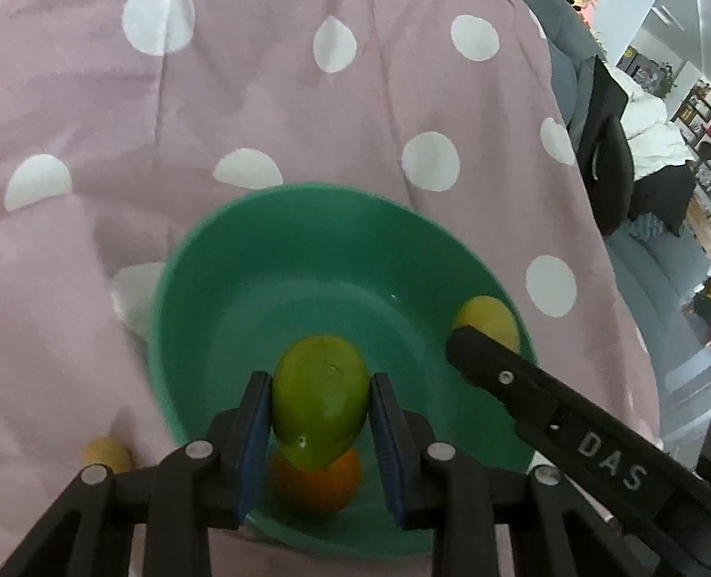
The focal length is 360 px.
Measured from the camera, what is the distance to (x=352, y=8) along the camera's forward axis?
32.0 cm

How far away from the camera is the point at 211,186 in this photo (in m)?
0.289

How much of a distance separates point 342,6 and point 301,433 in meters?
0.423

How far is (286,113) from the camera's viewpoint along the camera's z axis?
337mm

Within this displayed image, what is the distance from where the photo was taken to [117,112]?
0.230m

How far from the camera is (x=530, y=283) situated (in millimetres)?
365

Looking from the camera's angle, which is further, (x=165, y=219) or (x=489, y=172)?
(x=489, y=172)

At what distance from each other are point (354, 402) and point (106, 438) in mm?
132

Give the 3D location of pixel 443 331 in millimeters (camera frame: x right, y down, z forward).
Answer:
(64, 30, 251)

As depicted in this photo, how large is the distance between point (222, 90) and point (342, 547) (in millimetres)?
356

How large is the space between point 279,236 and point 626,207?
900 mm

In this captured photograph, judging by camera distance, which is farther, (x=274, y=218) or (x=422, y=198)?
(x=422, y=198)

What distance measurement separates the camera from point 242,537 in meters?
0.120

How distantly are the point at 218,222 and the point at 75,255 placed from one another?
11.2 centimetres

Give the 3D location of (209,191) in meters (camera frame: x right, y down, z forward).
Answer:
(-0.124, -0.085, 0.282)

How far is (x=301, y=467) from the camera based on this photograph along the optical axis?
0.106m

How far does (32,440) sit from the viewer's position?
12.5cm

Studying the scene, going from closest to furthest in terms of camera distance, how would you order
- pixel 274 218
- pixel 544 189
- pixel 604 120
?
pixel 274 218 → pixel 544 189 → pixel 604 120

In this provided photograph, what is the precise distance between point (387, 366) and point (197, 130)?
27.1 centimetres

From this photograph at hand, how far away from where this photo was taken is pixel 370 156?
36.9 cm

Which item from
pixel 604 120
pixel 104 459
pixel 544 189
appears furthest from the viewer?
pixel 604 120

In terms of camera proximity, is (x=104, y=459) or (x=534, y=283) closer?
(x=104, y=459)

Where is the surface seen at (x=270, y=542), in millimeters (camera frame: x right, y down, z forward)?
(-34, 109, 122)
